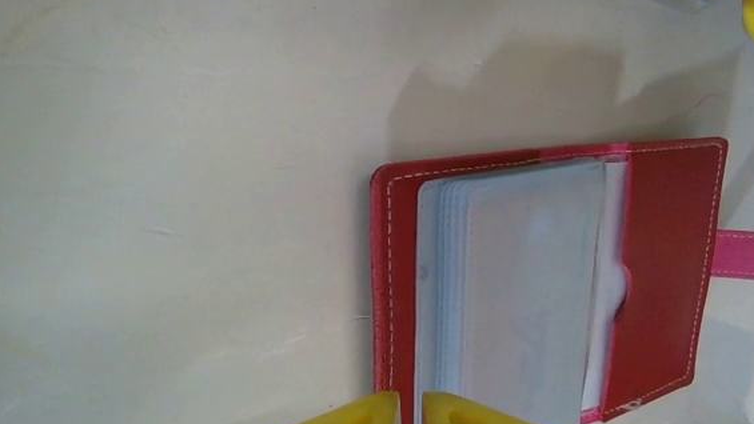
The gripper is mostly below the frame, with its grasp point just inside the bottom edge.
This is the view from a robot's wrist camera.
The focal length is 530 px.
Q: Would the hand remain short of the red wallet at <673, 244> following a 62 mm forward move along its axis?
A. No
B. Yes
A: B. Yes
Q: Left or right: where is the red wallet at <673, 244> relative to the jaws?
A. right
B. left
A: A. right
